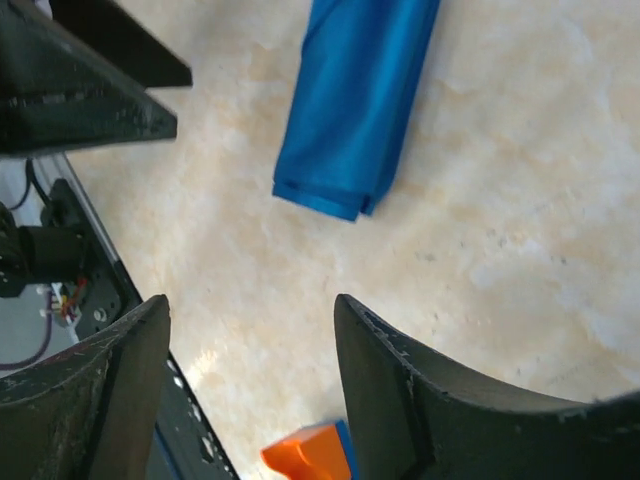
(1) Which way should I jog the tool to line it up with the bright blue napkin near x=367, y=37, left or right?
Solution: right
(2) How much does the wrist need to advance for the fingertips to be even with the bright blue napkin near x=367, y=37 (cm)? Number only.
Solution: 17.2
